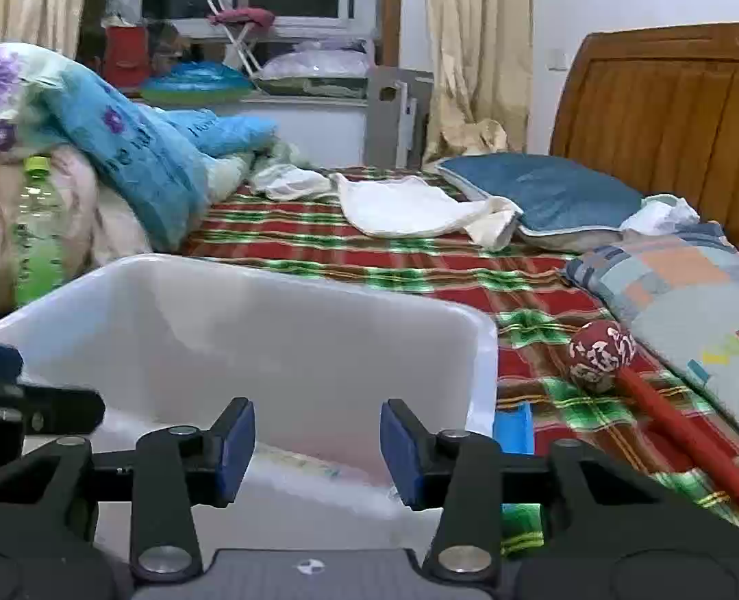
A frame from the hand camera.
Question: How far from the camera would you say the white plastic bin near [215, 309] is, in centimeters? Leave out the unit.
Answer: 36.2

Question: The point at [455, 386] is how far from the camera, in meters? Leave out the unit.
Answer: 0.314

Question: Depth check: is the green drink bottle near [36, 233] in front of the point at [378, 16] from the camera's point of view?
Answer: Yes.

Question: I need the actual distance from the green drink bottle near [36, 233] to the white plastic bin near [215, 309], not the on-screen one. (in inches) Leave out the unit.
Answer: 10.0

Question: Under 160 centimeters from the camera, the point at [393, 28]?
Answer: No.

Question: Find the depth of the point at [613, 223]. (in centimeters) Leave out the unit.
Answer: 91.5

